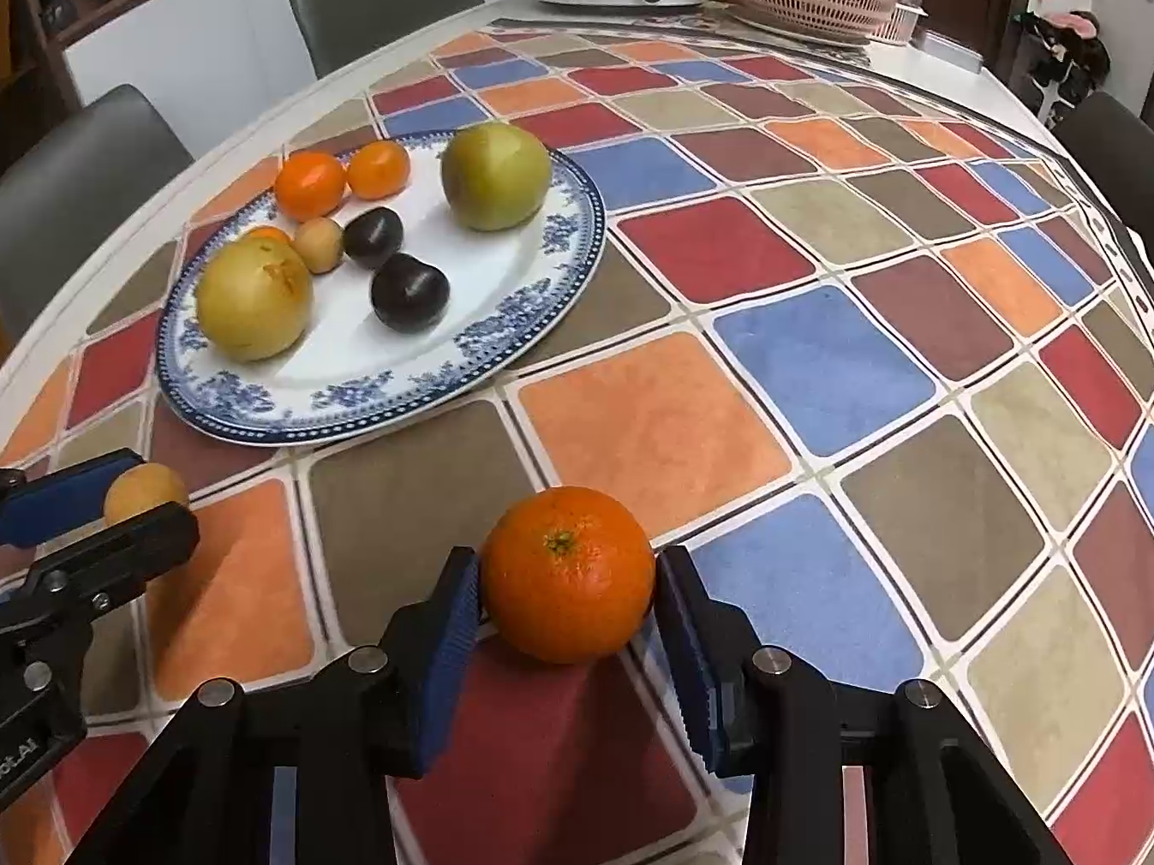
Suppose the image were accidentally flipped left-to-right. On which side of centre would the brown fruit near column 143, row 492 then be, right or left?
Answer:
right
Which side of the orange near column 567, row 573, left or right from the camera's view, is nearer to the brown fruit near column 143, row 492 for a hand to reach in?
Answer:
left
